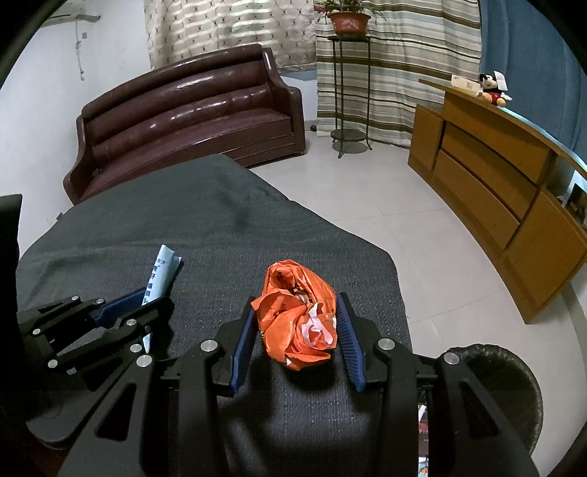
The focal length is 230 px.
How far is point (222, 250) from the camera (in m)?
0.194
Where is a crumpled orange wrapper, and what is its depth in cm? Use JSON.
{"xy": [297, 316], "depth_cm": 9.5}
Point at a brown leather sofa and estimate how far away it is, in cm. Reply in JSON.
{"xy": [190, 114], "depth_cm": 143.8}
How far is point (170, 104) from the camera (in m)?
1.383
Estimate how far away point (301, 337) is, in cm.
8.7
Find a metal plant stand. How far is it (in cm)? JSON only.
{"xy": [350, 135], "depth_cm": 157.4}
